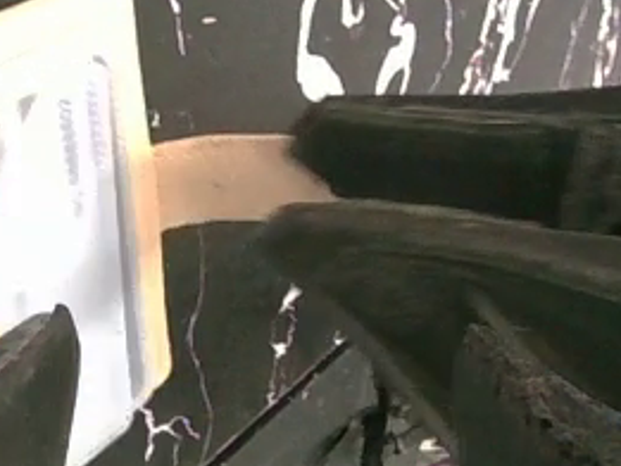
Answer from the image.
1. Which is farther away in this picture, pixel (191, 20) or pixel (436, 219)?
Pixel (191, 20)
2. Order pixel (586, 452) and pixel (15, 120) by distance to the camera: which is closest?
Pixel (586, 452)
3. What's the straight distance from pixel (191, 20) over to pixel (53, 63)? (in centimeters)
About 4.8 centimetres
